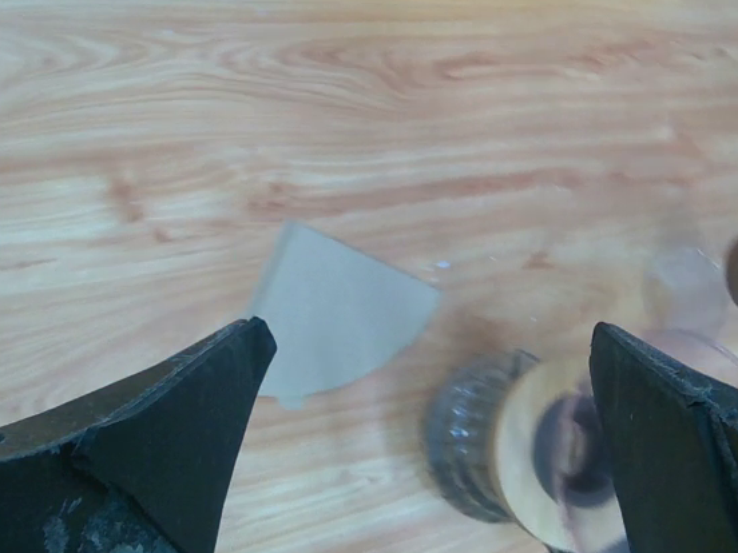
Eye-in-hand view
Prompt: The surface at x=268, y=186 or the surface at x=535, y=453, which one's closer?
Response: The surface at x=535, y=453.

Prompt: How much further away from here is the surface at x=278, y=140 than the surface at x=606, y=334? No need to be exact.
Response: 27cm.

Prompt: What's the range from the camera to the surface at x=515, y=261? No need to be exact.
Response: 42cm.

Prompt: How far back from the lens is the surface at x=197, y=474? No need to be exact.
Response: 11cm.

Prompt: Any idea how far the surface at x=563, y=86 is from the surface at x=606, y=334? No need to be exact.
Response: 38cm.

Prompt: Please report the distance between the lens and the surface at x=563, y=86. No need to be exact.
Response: 46cm.

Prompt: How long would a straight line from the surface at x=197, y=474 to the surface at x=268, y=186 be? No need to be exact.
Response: 30cm.

